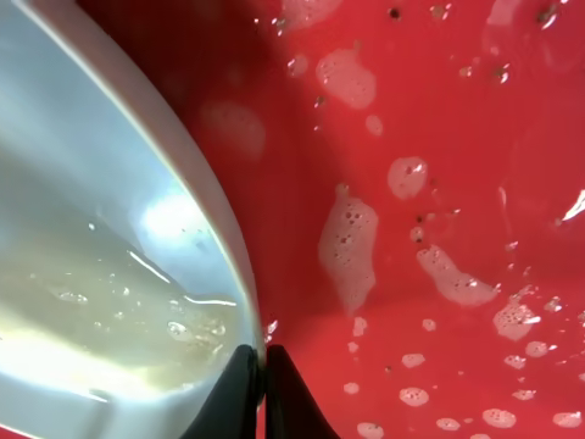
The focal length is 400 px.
**Question:** The point at (427,355) is how far from the tray located at (460,183) in centimeters?
**Answer:** 5.0

**Question:** Given the point at (563,393) and the tray located at (460,183), return the one closer to the camera.
**Answer:** tray located at (460,183)

**Question:** So how far away from us is the point at (302,335) in this picture in centimeters?
**Answer:** 10.8

